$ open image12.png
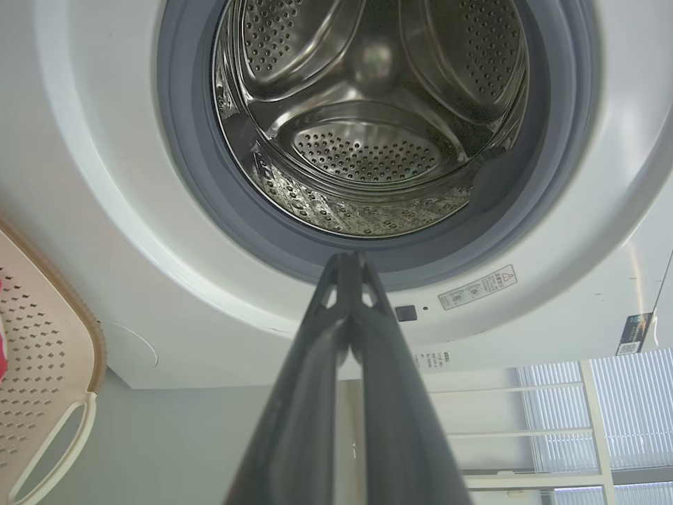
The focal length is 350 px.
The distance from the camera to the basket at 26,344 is 39.9 cm.
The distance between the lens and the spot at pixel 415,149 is 68.7 cm.
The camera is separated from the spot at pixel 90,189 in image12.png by 32.7 cm.
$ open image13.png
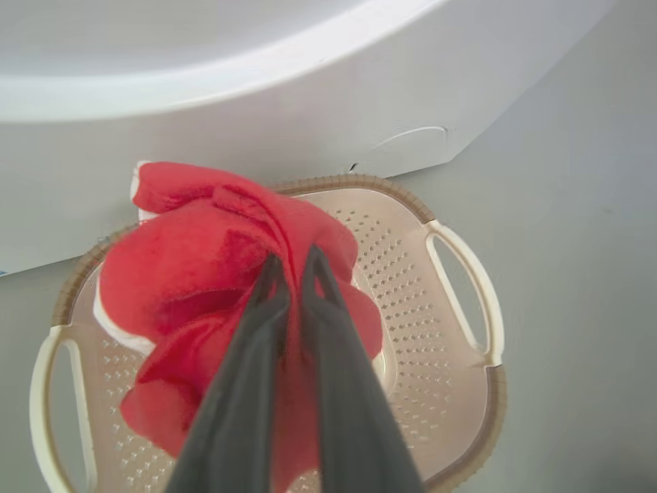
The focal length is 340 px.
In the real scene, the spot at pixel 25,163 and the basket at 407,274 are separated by 30.6 cm, point to point.
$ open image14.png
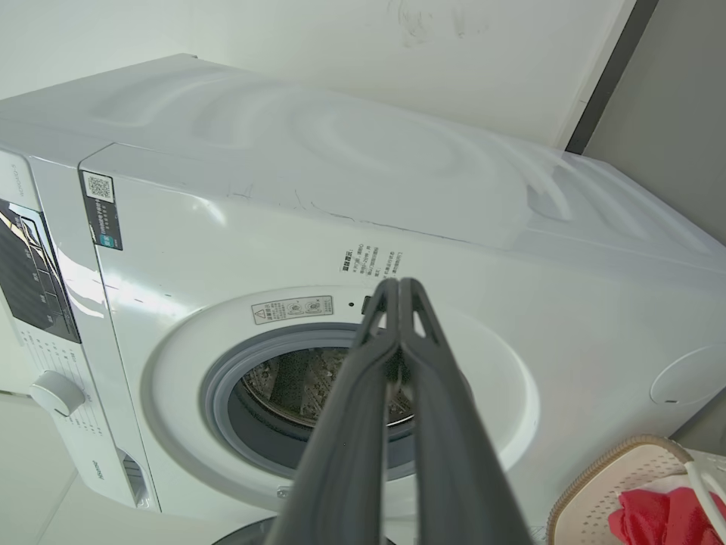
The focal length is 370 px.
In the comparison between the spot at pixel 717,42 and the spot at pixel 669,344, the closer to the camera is the spot at pixel 669,344.
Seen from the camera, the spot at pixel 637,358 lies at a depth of 38.7 cm.
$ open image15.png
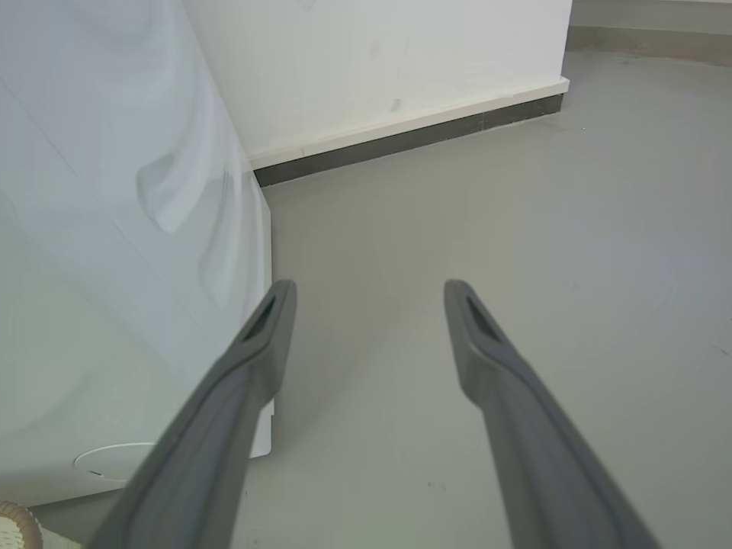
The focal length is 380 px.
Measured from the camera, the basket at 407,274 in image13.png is 32.3 cm away.
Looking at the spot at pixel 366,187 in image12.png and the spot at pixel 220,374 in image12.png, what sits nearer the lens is the spot at pixel 220,374 in image12.png.
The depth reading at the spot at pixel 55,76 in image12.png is 27.1 cm.
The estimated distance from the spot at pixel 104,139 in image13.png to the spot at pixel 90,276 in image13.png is 10.6 cm.
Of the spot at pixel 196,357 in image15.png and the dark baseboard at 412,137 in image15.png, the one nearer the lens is the spot at pixel 196,357 in image15.png.
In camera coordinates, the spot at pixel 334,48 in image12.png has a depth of 59.7 cm.
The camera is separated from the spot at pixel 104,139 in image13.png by 19.6 cm.
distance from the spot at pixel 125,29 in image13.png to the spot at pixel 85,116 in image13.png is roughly 5.5 cm
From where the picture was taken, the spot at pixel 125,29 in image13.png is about 15.6 cm away.
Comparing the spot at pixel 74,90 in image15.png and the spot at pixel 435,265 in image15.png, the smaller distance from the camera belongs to the spot at pixel 74,90 in image15.png.
